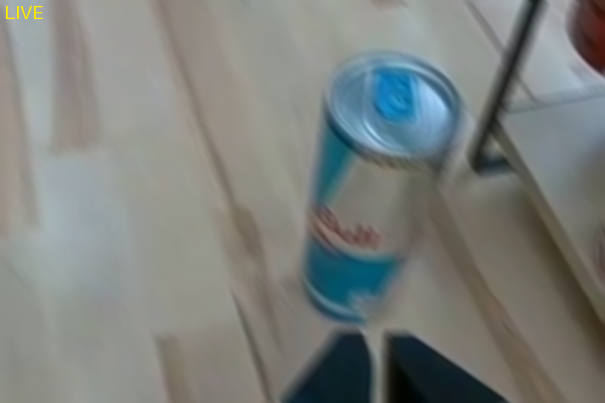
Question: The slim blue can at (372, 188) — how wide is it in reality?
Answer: ~1.9 inches

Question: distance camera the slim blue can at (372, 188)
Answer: ~10.8 inches

